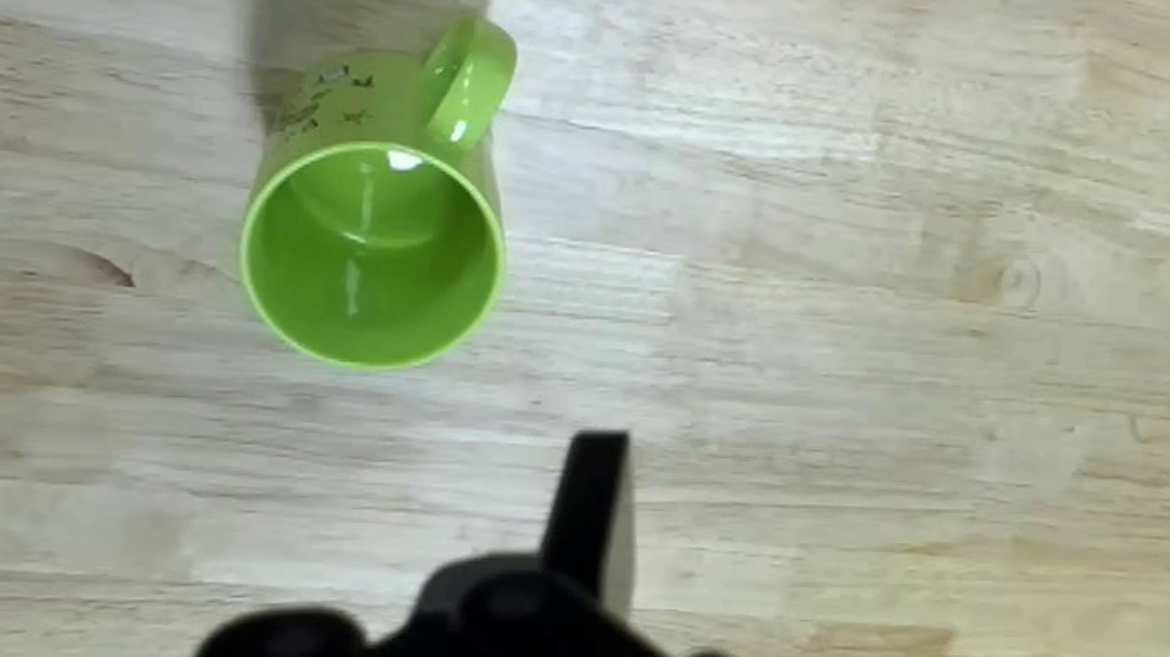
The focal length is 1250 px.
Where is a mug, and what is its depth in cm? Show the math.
Position in the image: (372, 235)
Edges: (365, 369), (383, 54)
Apparent span = sqrt((383 - 365)**2 + (369 - 54)**2) = 316 px
Real span ~ 11.7 cm
Distance from the camera = focal length * real span / apparent span = 1250 * 11.7 / 316 = 46.3 cm
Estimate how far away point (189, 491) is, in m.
0.56
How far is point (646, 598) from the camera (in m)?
0.65
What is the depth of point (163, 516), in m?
0.56
